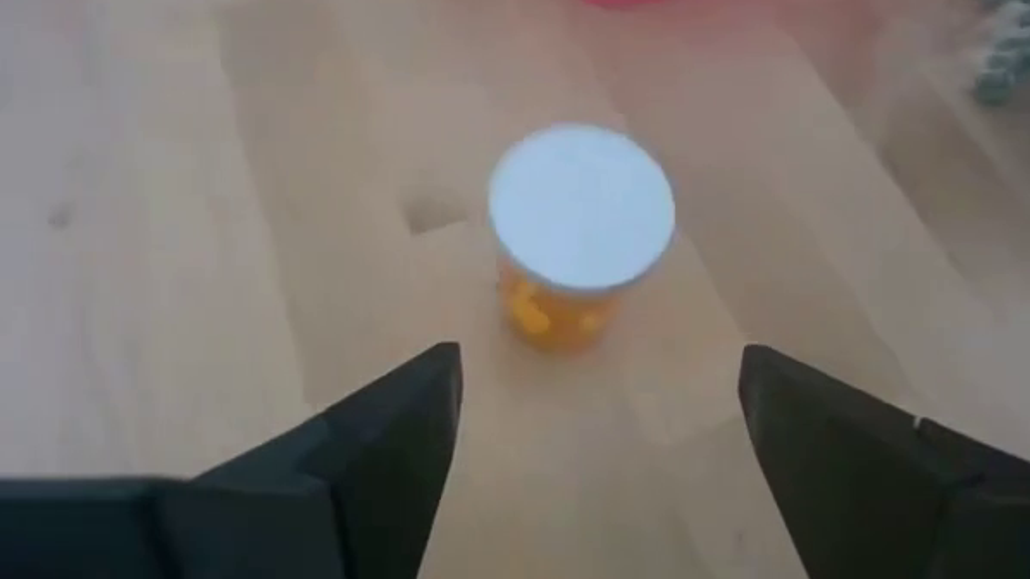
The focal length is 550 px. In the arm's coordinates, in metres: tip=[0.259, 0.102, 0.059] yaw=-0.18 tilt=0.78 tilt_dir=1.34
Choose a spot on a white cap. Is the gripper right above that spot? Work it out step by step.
White cap: at (579, 185)
Where the gripper would land: (575, 436)
Offset right in the image ≈ -0.004 m
Offset up in the image ≈ 0.051 m
Image right, in the arm's axes = (cos(yaw), sin(yaw)) = (cos(-0.18), sin(-0.18)) = (0.984, -0.179)
Image up, in the arm's axes = (-sin(yaw), cos(yaw)) = (0.179, 0.984)
Move = offset right × image right + offset up × image up = -0.004 × (0.984, -0.179) + 0.051 × (0.179, 0.984) = (0.005, 0.051) m
Target = tip + move = (0.259, 0.102) + (0.005, 0.051) = (0.264, 0.153) m
Distance to move = √(0.005² + 0.051²) = 0.051 m
Lined up (within 0.02 m)? 0.051 ≥ 0.02, so no
